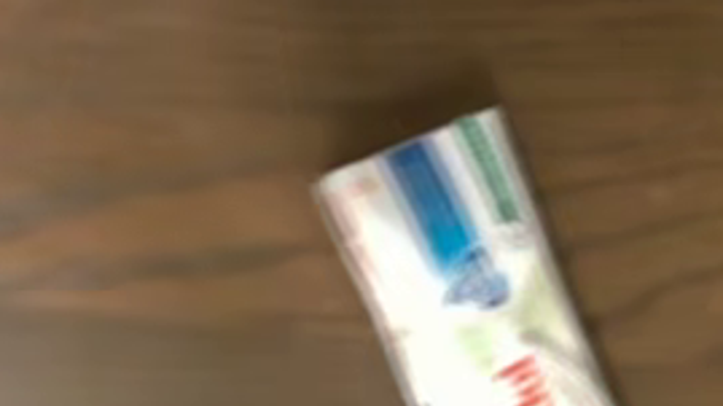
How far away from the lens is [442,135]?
0.238m

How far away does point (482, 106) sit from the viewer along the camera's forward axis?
0.881ft

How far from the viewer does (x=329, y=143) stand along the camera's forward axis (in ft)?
0.849

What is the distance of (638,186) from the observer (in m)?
0.276

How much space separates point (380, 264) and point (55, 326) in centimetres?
8.9

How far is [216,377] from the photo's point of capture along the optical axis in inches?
9.73

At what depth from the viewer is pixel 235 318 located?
24.9 centimetres

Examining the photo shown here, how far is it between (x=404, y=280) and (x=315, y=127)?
0.055 m

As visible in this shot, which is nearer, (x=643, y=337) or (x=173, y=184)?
(x=173, y=184)

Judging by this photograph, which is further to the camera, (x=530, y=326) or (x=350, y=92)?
(x=350, y=92)

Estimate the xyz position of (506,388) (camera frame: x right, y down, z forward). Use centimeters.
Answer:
(4.0, 5.0, 23.1)

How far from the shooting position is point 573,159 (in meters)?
0.273

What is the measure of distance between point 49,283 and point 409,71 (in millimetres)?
118

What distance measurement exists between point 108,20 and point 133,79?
0.057 ft

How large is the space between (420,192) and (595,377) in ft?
0.236

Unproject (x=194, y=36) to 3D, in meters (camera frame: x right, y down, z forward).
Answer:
(-0.046, -0.047, 0.255)

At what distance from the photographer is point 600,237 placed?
272 millimetres

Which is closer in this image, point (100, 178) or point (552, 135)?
point (100, 178)

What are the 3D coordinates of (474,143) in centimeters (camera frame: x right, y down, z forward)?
(3.2, -1.6, 23.9)

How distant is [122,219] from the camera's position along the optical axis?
0.247 metres

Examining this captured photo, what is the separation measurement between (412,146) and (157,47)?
0.254ft
